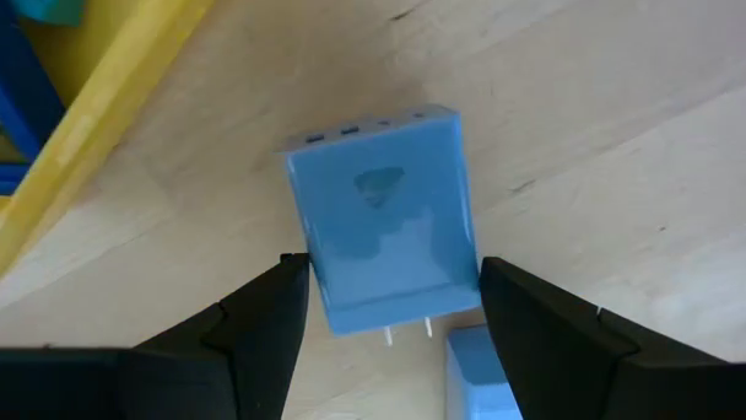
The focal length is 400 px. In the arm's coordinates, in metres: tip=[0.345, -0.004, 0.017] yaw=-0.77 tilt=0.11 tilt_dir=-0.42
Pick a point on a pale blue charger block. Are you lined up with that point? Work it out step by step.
Pale blue charger block: pixel (384, 229)
Where the gripper would land: (393, 272)
Offset right in the picture: about -0.003 m
Offset up in the picture: about 0.013 m
Picture right, in the arm's axes = (cos(yaw), sin(yaw)) = (cos(-0.77), sin(-0.77)) = (0.718, -0.696)
Picture up, in the arm's axes = (-sin(yaw), cos(yaw)) = (0.696, 0.718)
Move = offset right * picture right + offset up * picture up = -0.003 * (0.718, -0.696) + 0.013 * (0.696, 0.718) = (0.007, 0.011) m
Target = tip + move = (0.345, -0.004) + (0.007, 0.011) = (0.352, 0.007) m
Length of the move = sqrt(0.007^2 + 0.011^2) = 0.013 m
Lined up (within 0.02 m)? 0.013 < 0.02, so yes
